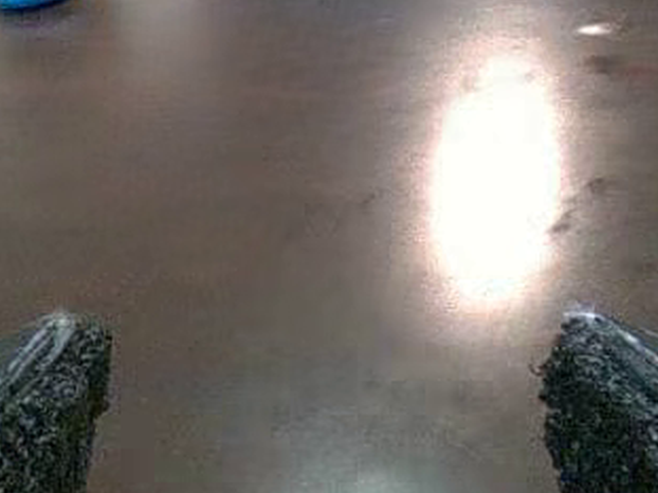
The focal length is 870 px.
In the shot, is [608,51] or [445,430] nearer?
[445,430]

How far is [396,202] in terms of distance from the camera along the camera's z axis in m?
0.39

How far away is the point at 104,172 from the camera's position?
0.43 m

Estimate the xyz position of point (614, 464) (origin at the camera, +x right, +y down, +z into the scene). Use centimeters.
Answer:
(2.9, 2.2, 9.2)

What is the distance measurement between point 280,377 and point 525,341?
0.09 m

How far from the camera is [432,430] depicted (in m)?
0.28

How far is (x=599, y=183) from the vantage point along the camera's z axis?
1.282 ft

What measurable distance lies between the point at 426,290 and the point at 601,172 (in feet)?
0.38

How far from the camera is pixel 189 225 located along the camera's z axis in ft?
1.27

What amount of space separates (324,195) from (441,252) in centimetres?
6.9

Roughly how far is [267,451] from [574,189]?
0.622 feet

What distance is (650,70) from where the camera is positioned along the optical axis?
0.48m

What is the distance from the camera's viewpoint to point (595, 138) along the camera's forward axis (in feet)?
1.38

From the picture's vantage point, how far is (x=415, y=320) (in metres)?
0.32

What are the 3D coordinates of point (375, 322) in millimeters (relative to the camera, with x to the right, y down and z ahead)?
(17, 28, 325)

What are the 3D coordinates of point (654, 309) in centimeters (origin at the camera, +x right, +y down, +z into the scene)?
(11.5, 2.3, 32.0)

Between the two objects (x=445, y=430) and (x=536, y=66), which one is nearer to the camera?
(x=445, y=430)

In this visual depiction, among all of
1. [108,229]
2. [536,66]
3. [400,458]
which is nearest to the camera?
[400,458]

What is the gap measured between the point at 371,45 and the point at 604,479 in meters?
0.46

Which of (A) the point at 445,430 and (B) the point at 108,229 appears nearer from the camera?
(A) the point at 445,430

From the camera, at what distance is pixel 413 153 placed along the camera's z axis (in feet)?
1.38

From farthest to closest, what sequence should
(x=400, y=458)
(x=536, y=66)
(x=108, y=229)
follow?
1. (x=536, y=66)
2. (x=108, y=229)
3. (x=400, y=458)

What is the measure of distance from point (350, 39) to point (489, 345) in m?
0.29
